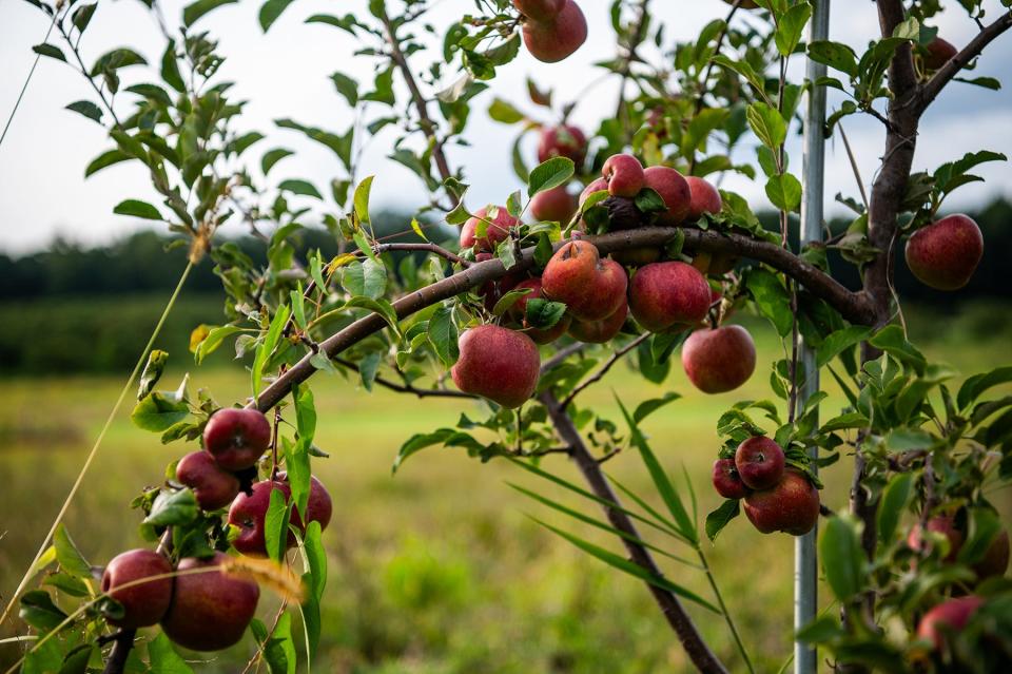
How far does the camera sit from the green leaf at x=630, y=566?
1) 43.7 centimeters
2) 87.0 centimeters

2

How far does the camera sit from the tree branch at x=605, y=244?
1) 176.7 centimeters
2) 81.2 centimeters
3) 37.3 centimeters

2

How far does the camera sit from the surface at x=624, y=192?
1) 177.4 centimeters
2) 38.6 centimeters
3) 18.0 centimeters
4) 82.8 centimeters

4

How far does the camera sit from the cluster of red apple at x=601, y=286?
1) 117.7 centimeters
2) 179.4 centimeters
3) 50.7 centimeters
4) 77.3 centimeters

4

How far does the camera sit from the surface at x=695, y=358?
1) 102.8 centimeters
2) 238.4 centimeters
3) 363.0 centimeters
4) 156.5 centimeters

1

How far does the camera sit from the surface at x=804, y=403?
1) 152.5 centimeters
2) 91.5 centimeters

2

